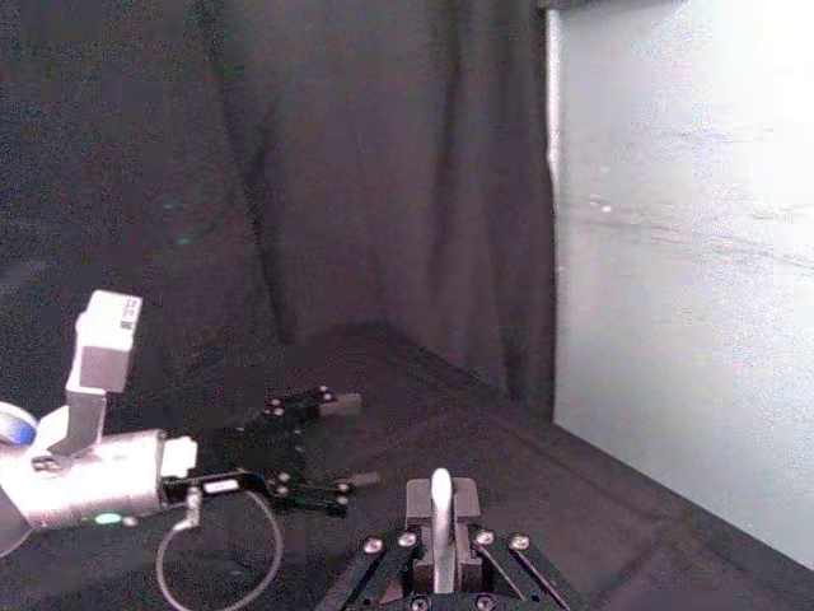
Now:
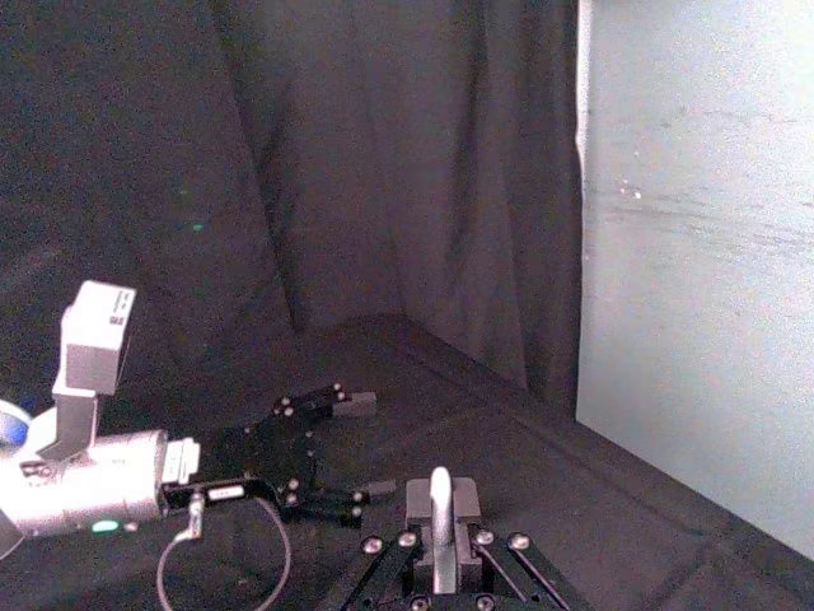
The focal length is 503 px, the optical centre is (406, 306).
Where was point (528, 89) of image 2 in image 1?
[503, 108]
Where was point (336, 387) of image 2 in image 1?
[322, 389]
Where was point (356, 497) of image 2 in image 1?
[342, 487]
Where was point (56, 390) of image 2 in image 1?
[70, 388]
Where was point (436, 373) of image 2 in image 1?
[418, 378]
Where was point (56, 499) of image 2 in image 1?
[63, 493]
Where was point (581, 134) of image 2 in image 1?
[553, 151]
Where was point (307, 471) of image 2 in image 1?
[296, 465]
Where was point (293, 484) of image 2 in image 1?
[283, 477]
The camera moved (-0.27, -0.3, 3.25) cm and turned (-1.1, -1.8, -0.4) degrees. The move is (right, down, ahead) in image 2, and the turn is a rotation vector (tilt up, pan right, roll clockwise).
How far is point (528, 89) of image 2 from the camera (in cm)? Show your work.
In image 1: (503, 108)
Lens distortion: small
Corrected for the turn = (503, 108) rotated by (1.1, 1.8, 0.4) degrees = (522, 96)
Shift in y = 96 - 89 = 7 px, too small to triangulate
Estimated depth: about 74.4 cm
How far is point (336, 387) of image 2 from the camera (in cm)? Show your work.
In image 1: (322, 389)
Lens distortion: small
Corrected for the turn = (322, 389) rotated by (1.1, 1.8, 0.4) degrees = (338, 378)
Shift in y = 378 - 387 = -9 px, too small to triangulate
Estimated depth: about 39.3 cm
